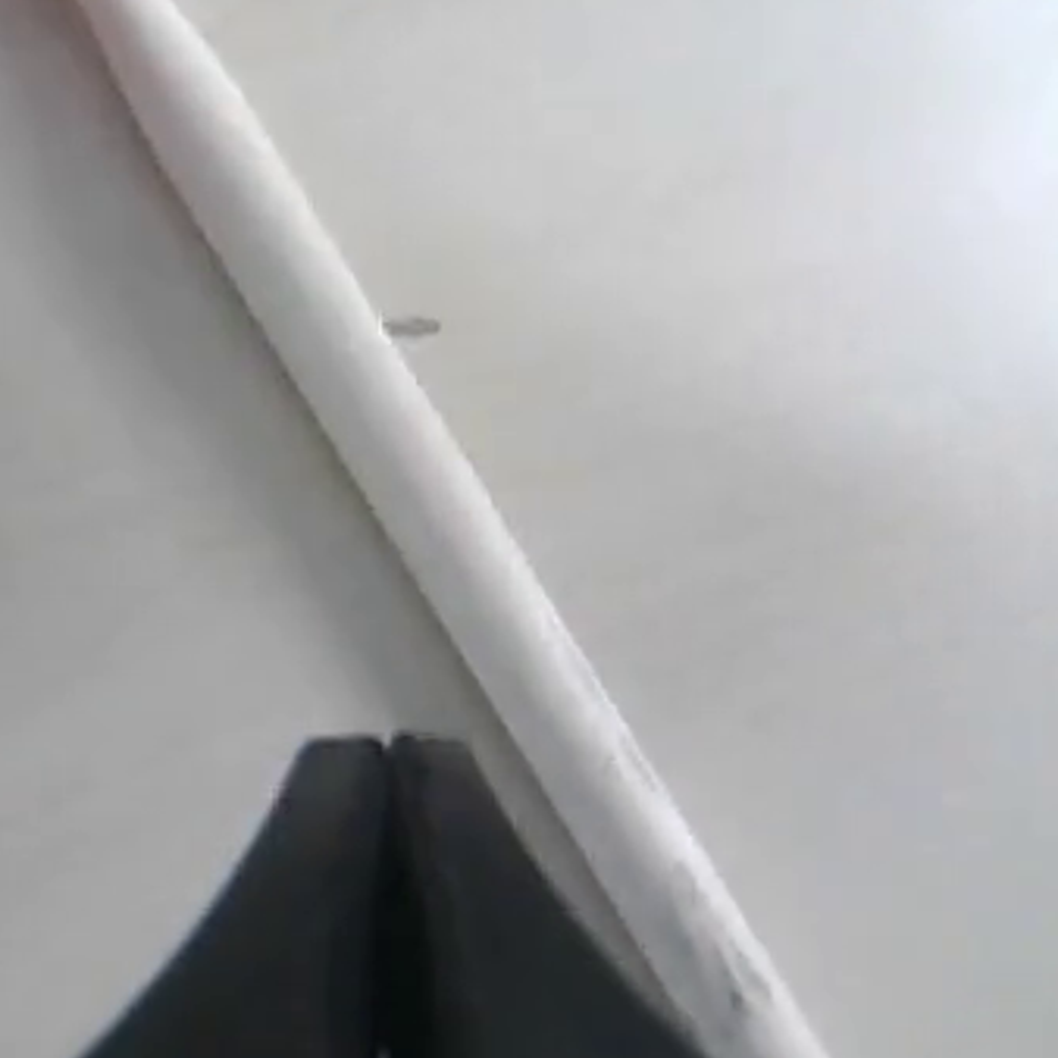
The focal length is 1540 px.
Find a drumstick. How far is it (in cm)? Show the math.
Position in the image: (408, 464)
Edges: (403, 556), (494, 501)
Size in pixels = √((494 - 403)² + (556 - 501)²) = 106 px
Actual size ≈ 1.5 cm
Distance from the camera = focal length × actual size / size in pixels = 1540 × 1.5 / 106 = 21.8 cm
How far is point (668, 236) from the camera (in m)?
0.224
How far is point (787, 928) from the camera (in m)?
0.212
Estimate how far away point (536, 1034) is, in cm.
7.7
